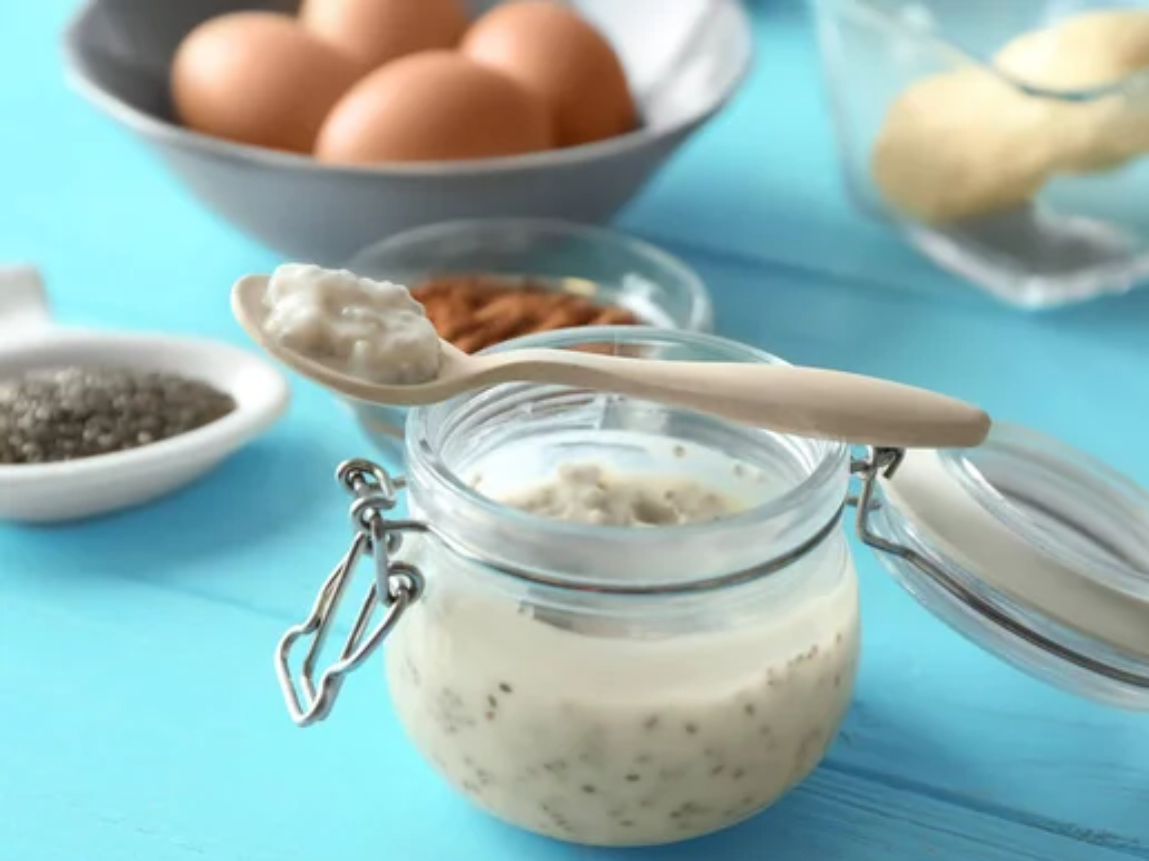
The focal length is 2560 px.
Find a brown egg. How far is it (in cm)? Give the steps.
Position in the image: (433, 114)
Edges: (326, 121), (546, 107)
Apparent size = sqrt((546 - 326)^2 + (121 - 107)^2) = 220 px
Physical size: about 5.5 cm
Distance = focal length * physical size / apparent size = 2560 * 5.5 / 220 = 64.0 cm
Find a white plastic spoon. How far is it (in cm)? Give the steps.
Position in the image: (666, 383)
Edges: (246, 330), (987, 423)
Apparent size = sqrt((987 - 246)^2 + (423 - 330)^2) = 747 px
Physical size: about 12.8 cm
Distance = focal length * physical size / apparent size = 2560 * 12.8 / 747 = 43.9 cm
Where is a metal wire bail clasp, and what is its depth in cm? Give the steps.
Position in the image: (330, 597)
Edges: (303, 724), (395, 479)
Apparent size = sqrt((395 - 303)^2 + (724 - 479)^2) = 262 px
Physical size: about 4.6 cm
Distance = focal length * physical size / apparent size = 2560 * 4.6 / 262 = 44.9 cm
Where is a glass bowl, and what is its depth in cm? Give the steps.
Position in the image: (533, 263)
Edges: (350, 268), (684, 263)
Apparent size = sqrt((684 - 350)^2 + (268 - 263)^2) = 334 px
Physical size: about 8.4 cm
Distance = focal length * physical size / apparent size = 2560 * 8.4 / 334 = 64.4 cm
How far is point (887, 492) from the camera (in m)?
0.47
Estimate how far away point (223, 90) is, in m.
0.65
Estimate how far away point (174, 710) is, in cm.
50.1
